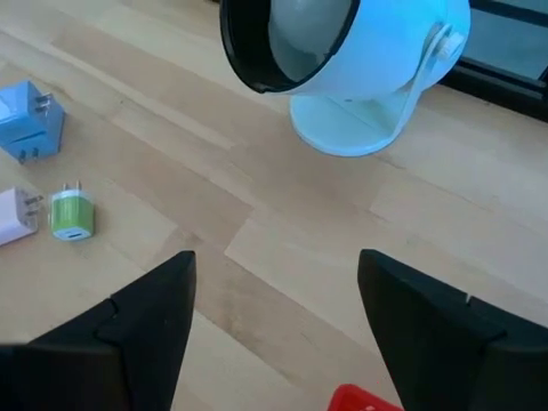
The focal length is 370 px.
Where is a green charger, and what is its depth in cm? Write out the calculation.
Pixel: (72, 204)
Edge pixels: (71, 188), (71, 240)
Span in pixels = 240 - 188 = 52 px
Actual span: about 4.3 cm
Distance from the camera = focal length * actual span / span in pixels = 370 * 4.3 / 52 = 30.6 cm
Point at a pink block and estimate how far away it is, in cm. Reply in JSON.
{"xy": [3, 222], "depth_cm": 31.4}
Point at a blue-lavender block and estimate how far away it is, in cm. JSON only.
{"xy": [9, 120], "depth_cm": 32.5}
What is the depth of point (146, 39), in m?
0.42
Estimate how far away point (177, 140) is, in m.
0.36
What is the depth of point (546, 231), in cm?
27.2
